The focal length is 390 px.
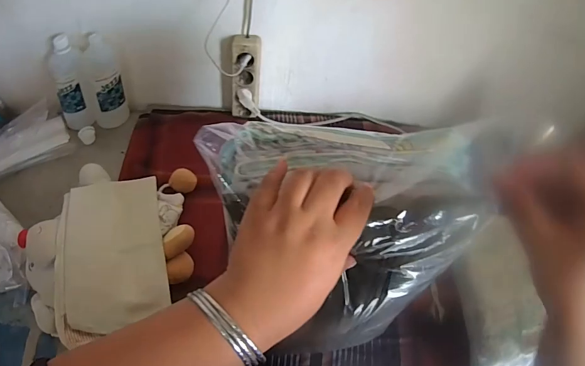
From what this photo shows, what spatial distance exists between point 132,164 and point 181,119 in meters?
0.162

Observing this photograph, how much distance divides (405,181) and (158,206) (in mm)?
436

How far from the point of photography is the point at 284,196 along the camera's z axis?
272 mm

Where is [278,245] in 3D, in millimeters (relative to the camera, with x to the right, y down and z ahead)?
(-9, 42, 258)

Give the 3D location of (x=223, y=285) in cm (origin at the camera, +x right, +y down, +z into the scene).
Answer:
(-4.7, 7.0, 25.5)

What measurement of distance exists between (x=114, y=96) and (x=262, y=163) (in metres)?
0.592

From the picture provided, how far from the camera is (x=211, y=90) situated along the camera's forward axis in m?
0.874

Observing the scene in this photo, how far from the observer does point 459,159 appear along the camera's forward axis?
35.4 cm

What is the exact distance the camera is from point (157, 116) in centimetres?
84.0

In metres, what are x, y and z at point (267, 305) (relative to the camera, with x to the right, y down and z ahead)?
(-0.017, 0.082, 0.250)

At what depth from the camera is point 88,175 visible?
0.652 m

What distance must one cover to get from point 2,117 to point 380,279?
0.955 meters

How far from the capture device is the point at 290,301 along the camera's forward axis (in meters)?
0.253

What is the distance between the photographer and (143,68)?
2.657 feet

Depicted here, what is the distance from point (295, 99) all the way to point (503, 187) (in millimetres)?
745

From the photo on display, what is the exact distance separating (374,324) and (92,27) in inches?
30.55

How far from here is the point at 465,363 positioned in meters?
0.546

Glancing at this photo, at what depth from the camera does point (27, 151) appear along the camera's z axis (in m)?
0.706
